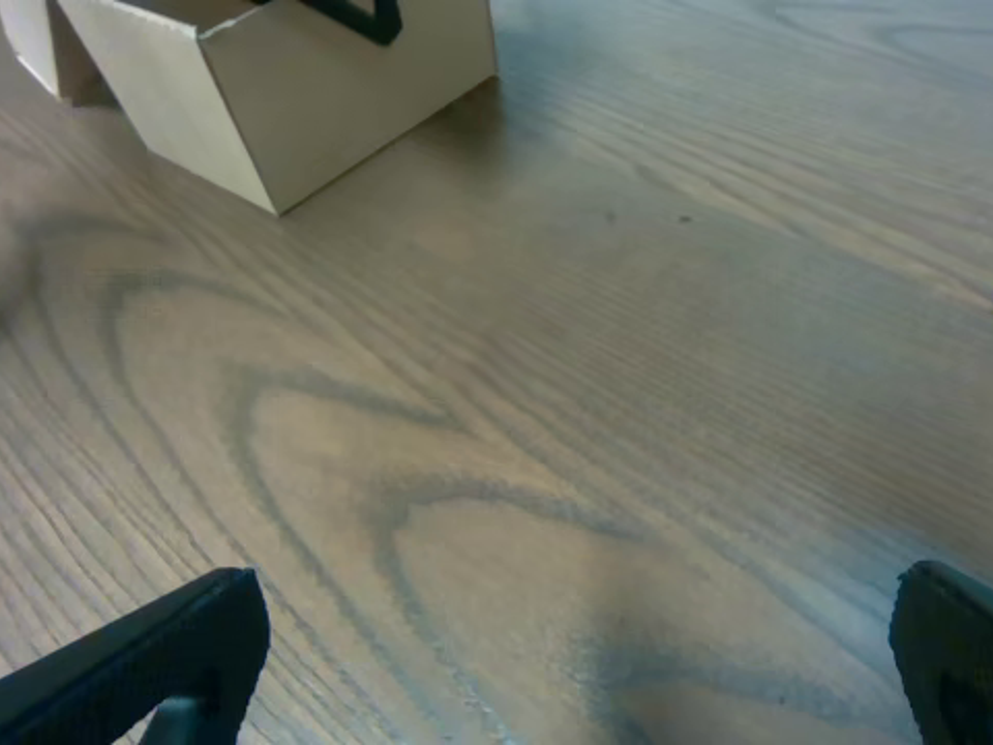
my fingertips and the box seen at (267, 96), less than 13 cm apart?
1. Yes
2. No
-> 2. No
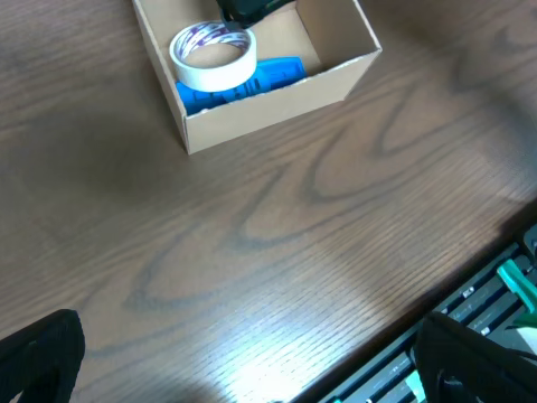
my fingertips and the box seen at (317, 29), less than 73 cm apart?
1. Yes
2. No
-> 1. Yes
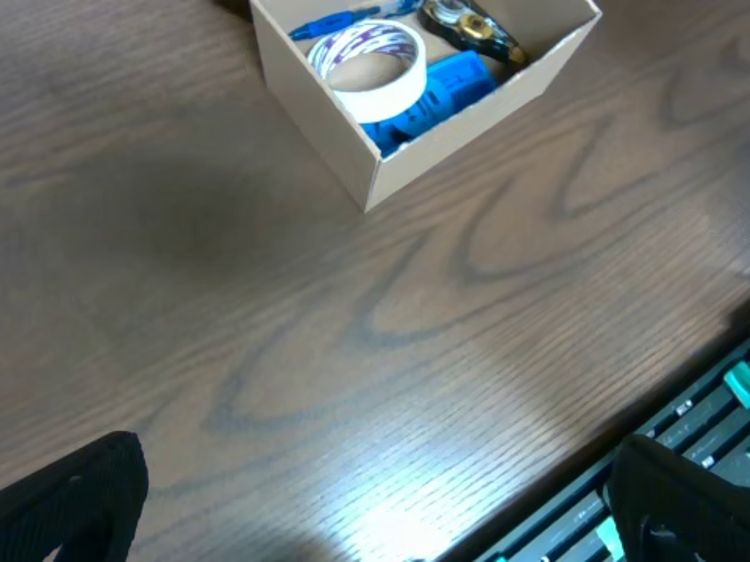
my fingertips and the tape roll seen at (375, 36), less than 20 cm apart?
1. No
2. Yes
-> 1. No
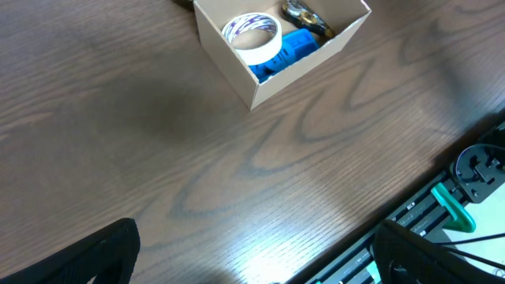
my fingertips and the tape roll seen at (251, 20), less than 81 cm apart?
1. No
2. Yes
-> 2. Yes
